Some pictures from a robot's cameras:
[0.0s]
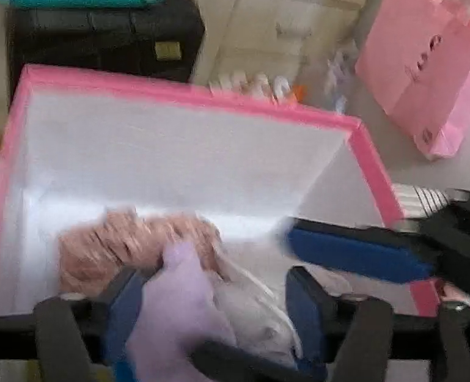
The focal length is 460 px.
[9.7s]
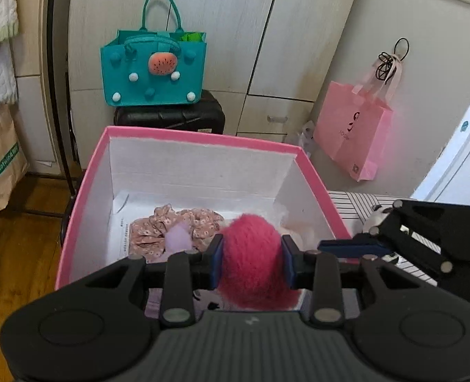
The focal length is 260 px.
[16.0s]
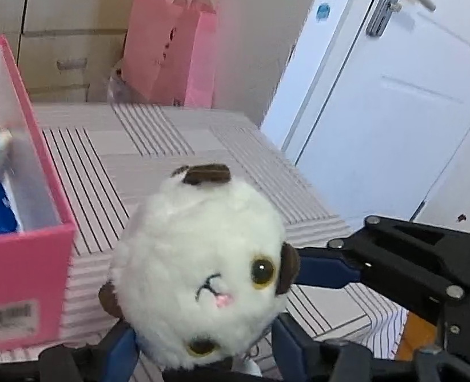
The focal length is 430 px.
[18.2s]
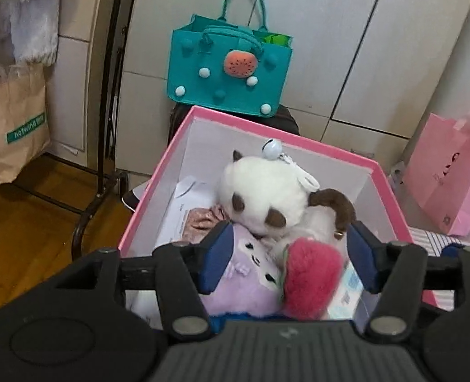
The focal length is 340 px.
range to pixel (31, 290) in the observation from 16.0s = 21.4 centimetres
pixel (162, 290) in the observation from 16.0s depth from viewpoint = 13.7 centimetres
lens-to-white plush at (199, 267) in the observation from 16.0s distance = 13.7 centimetres
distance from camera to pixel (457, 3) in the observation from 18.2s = 80.7 centimetres
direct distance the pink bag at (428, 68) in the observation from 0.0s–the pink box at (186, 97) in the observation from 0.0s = 71.9 centimetres
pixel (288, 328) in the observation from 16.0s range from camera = 13.4 centimetres
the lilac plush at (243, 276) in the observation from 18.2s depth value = 24.2 centimetres
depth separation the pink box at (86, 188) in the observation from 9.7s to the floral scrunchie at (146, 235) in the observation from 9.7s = 7.0 centimetres
